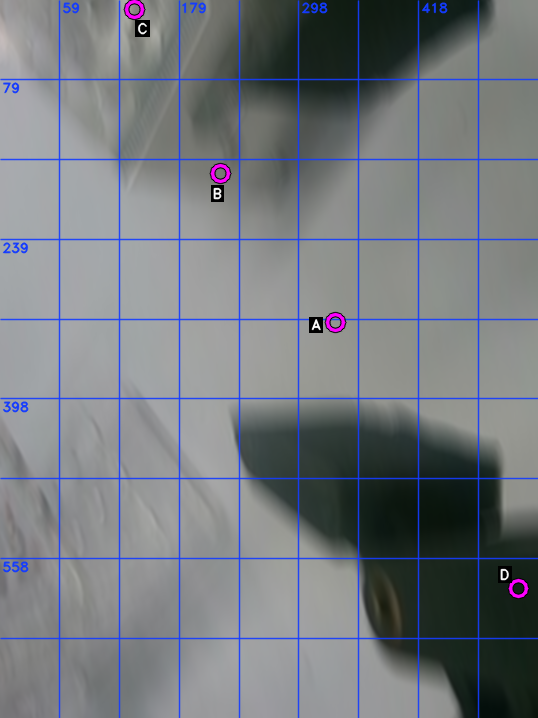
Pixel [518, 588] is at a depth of 55 mm.
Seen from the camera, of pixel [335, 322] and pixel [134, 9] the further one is pixel [335, 322].
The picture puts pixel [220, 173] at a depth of 187 mm.
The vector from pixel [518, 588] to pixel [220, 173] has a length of 162 mm.
